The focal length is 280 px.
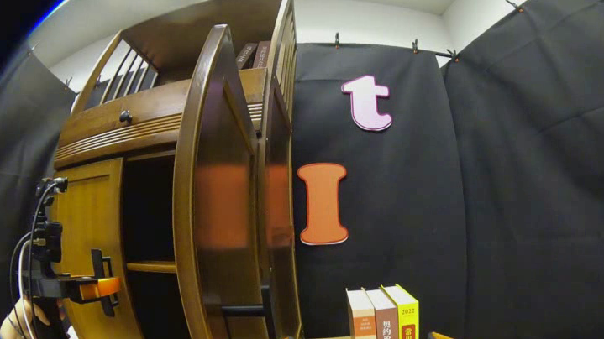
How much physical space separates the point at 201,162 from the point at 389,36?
7.972ft

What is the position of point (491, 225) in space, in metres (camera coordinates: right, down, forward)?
(0.673, 0.207, 0.772)

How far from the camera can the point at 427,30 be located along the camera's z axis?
2.07 m

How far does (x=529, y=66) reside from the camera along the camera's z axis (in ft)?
2.11

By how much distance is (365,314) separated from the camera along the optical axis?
1.340ft

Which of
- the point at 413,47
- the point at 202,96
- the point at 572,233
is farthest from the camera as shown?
the point at 413,47

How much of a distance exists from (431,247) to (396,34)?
6.898 ft

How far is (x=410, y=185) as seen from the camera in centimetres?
96.0

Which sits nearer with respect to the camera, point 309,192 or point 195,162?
point 195,162

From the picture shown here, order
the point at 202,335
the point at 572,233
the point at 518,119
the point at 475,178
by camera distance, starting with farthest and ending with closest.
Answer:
the point at 475,178 > the point at 518,119 > the point at 572,233 > the point at 202,335

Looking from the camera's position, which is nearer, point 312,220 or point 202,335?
point 202,335

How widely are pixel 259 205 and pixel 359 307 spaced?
0.916ft

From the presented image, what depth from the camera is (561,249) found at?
45.1cm

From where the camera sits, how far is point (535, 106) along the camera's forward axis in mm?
626

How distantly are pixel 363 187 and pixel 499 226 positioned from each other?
52.9 cm

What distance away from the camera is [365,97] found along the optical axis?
42.33 inches

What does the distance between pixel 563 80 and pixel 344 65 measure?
909 millimetres

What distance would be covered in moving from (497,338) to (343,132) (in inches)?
42.03

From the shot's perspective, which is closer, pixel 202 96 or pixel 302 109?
pixel 202 96

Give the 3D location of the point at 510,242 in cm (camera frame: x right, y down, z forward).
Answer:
(68.3, 25.0, 66.2)

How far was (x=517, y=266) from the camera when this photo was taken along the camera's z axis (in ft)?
1.97

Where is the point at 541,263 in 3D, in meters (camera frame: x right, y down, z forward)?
(0.694, 0.288, 0.508)

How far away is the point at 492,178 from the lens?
807 millimetres
